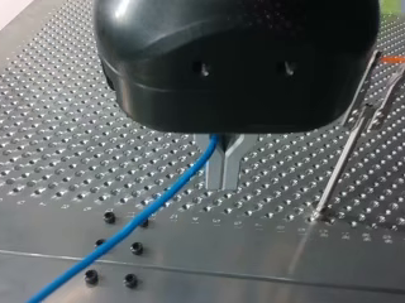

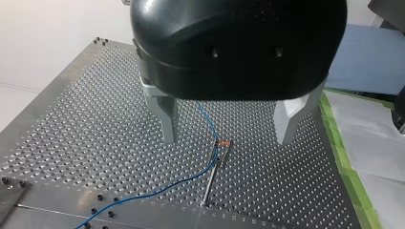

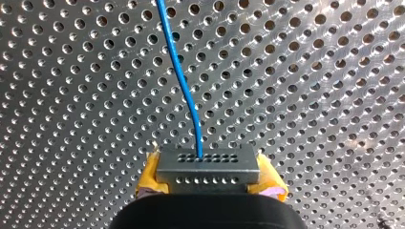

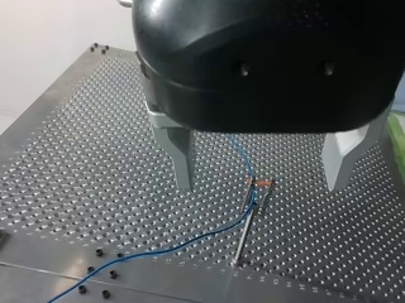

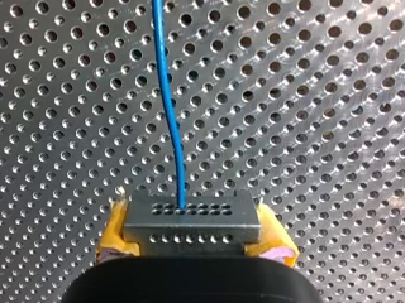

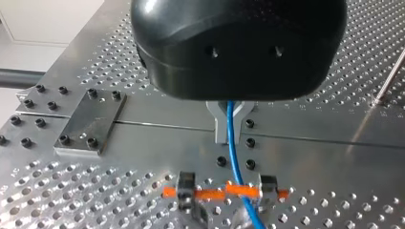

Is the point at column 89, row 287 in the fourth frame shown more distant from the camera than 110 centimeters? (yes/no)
no

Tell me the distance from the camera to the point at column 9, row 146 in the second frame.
about 60 centimeters

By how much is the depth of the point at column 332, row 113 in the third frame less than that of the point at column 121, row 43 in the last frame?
19 centimeters

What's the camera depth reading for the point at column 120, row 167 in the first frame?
about 40 centimeters

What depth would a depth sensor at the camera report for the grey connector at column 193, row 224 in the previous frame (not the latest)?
about 12 centimeters

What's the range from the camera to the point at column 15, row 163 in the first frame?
about 39 centimeters

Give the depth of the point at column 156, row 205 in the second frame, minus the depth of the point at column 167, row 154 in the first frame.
13 centimeters

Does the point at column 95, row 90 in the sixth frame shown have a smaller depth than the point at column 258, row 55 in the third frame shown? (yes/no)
no

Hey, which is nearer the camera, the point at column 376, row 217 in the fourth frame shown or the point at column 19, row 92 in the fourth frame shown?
the point at column 376, row 217 in the fourth frame shown

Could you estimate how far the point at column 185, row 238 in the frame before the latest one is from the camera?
about 12 centimeters

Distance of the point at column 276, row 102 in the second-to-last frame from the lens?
about 30 centimeters

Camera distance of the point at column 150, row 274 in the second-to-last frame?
about 8 centimeters

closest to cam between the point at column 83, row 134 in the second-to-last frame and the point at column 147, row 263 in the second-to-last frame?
the point at column 147, row 263 in the second-to-last frame

